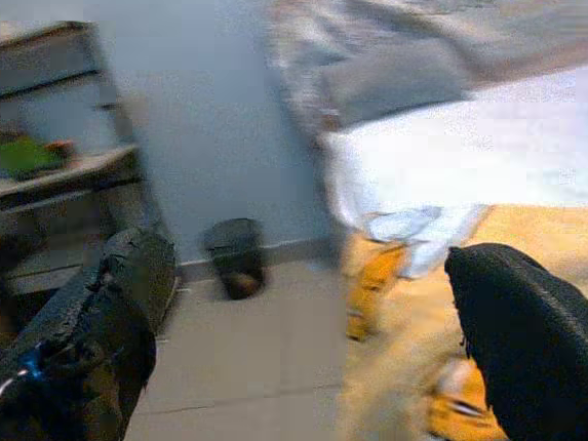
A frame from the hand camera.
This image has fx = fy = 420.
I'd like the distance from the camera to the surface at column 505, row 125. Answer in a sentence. The distance from the camera to the surface at column 505, row 125 is 88.7 cm.
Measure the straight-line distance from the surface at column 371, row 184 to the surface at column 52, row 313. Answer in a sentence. The segment joining the surface at column 371, row 184 and the surface at column 52, row 313 has a length of 76.9 cm.
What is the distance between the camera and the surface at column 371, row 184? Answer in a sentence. In this image, the depth of the surface at column 371, row 184 is roughly 80.5 cm.
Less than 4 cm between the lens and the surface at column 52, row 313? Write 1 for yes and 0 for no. 0
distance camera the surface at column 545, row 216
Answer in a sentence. The estimated depth of the surface at column 545, row 216 from the camera is 47.2 cm.
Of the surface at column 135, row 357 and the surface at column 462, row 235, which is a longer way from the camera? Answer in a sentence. Between the surface at column 135, row 357 and the surface at column 462, row 235, the object deeper in the scene is the surface at column 462, row 235.
